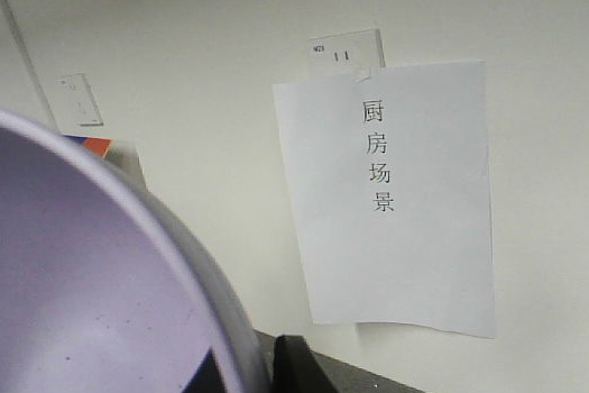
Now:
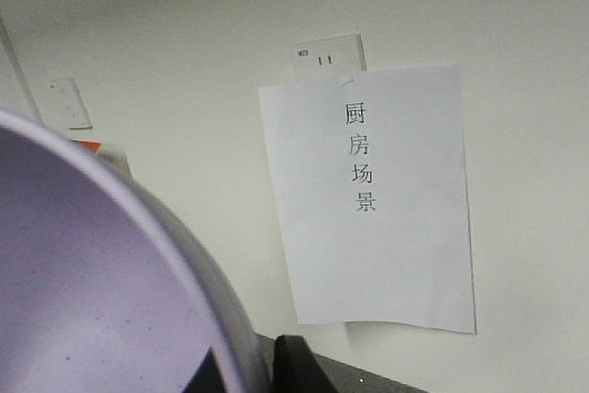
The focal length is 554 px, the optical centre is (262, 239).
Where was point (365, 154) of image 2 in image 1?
[383, 153]
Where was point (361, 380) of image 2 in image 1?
[375, 385]
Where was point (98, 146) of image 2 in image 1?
[108, 143]
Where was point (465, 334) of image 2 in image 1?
[483, 338]
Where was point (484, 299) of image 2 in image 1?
[506, 305]
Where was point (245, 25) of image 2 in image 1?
[259, 19]
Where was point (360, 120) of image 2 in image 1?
[378, 118]
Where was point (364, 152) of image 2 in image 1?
[382, 150]
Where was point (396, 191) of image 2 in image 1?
[415, 192]
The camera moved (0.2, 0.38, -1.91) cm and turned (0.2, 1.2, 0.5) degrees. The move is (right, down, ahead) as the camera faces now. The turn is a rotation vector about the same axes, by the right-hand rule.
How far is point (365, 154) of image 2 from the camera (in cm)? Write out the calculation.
Match in image 1: (383, 153)
Lens distortion: small
Corrected for the turn = (383, 153) rotated by (-0.2, -1.2, -0.5) degrees = (370, 154)
Disparity in x = 370 − 365 = 5 px, too small to triangulate
Estimated depth ≈ 63.2 cm
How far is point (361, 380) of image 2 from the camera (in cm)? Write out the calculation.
Match in image 1: (375, 385)
Lens distortion: small
Corrected for the turn = (375, 385) rotated by (-0.2, -1.2, -0.5) degrees = (364, 386)
Disparity in y = 386 − 380 = 6 px, too small to triangulate
Estimated depth ≈ 80.6 cm
